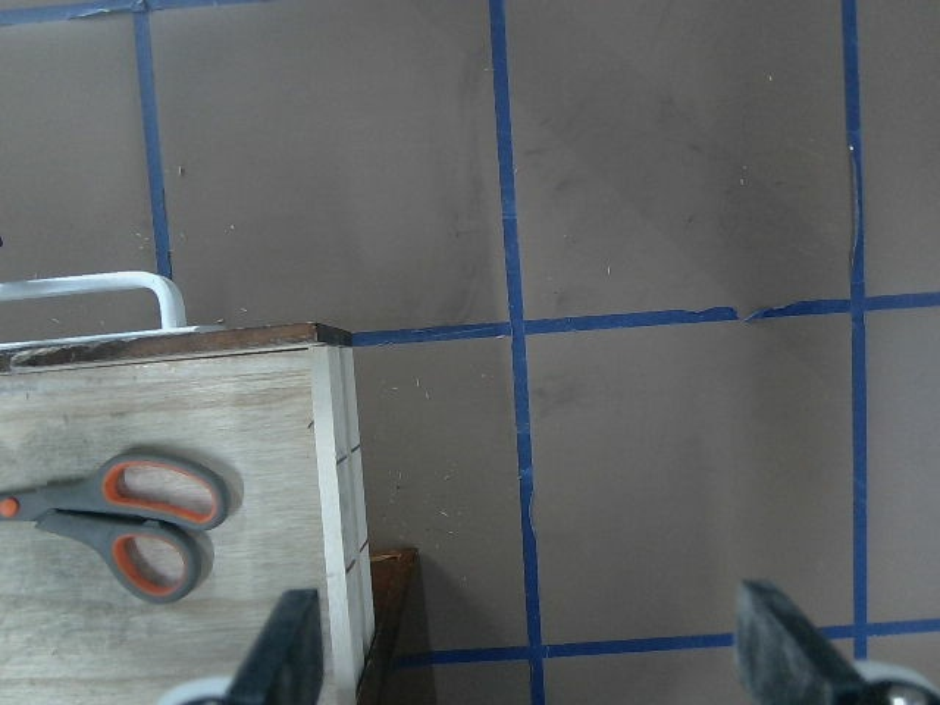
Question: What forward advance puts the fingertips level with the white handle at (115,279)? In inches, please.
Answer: 7.1 inches

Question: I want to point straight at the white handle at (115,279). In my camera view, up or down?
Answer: up

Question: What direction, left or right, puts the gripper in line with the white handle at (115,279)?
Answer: left

